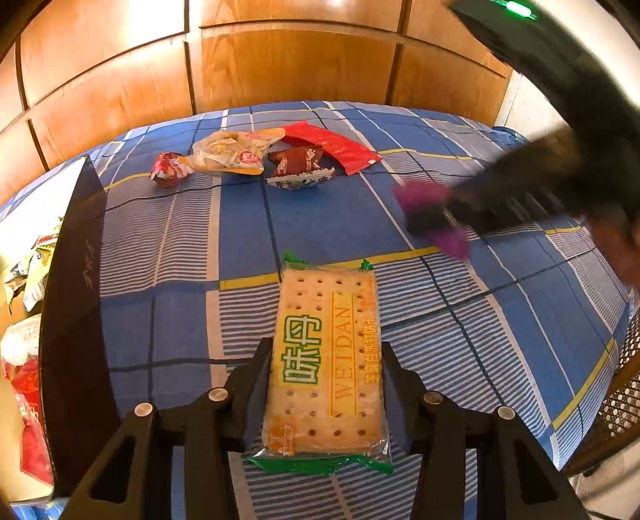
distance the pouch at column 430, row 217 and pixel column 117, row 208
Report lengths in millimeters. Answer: 258 millimeters
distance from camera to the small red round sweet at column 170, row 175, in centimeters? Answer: 18.9 centimeters
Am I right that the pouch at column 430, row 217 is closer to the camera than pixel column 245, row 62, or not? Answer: yes
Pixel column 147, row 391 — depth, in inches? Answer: 3.7 inches
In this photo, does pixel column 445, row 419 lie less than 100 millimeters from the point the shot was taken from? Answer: yes
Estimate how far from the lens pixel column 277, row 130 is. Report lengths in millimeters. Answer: 230 millimeters
